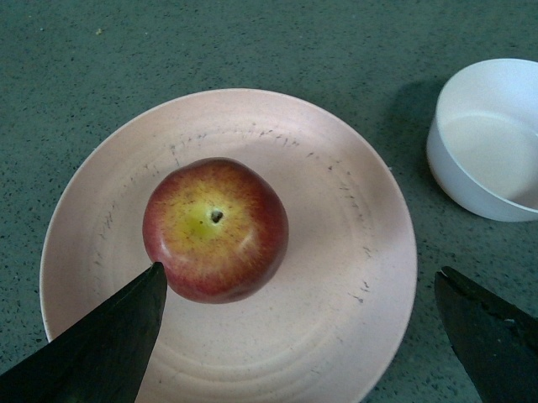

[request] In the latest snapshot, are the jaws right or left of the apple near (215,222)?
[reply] right
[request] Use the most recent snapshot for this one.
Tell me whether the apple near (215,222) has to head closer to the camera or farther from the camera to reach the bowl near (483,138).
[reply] farther
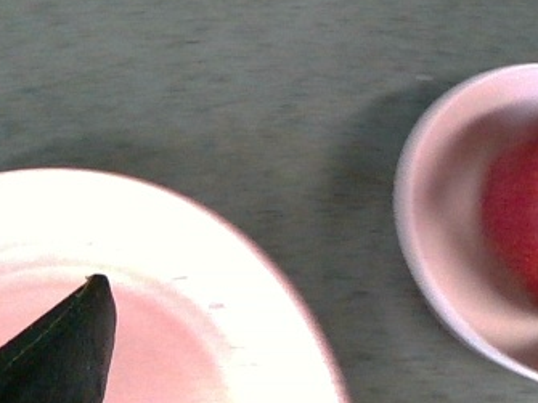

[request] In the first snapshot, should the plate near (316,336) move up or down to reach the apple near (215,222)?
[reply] up
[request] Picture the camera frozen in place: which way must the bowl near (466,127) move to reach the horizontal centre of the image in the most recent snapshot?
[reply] left
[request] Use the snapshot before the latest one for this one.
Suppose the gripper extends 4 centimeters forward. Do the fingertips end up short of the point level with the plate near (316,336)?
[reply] yes
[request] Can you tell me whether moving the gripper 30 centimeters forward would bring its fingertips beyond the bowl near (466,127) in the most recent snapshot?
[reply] yes
